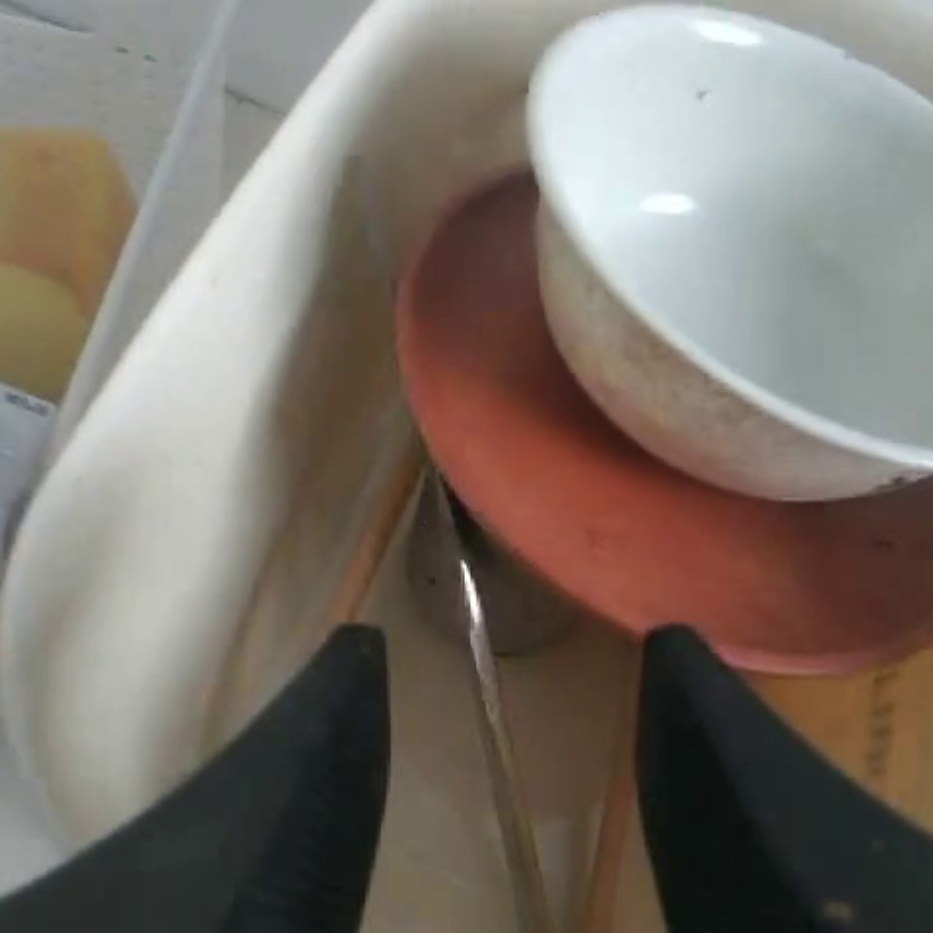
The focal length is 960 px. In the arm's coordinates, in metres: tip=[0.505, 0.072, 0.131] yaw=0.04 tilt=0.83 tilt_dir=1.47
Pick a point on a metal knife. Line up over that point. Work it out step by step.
Metal knife: at (484, 722)
Going straight down, the gripper lands at: (407, 812)
Gap right in the image ≈ 0.020 m
Gap up in the image ≈ 0.024 m
Image right, in the arm's axes = (cos(yaw), sin(yaw)) = (cos(0.04), sin(0.04)) = (0.999, 0.040)
Image up, in the arm's axes = (-sin(yaw), cos(yaw)) = (-0.040, 0.999)
Move = gap right · image right + gap up · image up = 0.020 · (0.999, 0.040) + 0.024 · (-0.040, 0.999) = (0.019, 0.025) m
New position = tip + move = (0.505, 0.072) + (0.019, 0.025) = (0.524, 0.097) m
Distance to move = √(0.019² + 0.025²) = 0.031 m
Lined up already (within 0.02 m)? 0.031 ≥ 0.02, so no
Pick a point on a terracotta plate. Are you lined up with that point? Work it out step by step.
Terracotta plate: at (669, 525)
Going straight down, the gripper lands at: (407, 812)
Gap right in the image ≈ 0.037 m
Gap up in the image ≈ 0.043 m
Image right, in the arm's axes = (cos(yaw), sin(yaw)) = (cos(0.04), sin(0.04)) = (0.999, 0.040)
Image up, in the arm's axes = (-sin(yaw), cos(yaw)) = (-0.040, 0.999)
Move = gap right · image right + gap up · image up = 0.037 · (0.999, 0.040) + 0.043 · (-0.040, 0.999) = (0.035, 0.044) m
New position = tip + move = (0.505, 0.072) + (0.035, 0.044) = (0.540, 0.116) m
Distance to move = √(0.035² + 0.044²) = 0.056 m
Lined up (within 0.02 m)? 0.056 ≥ 0.02, so no
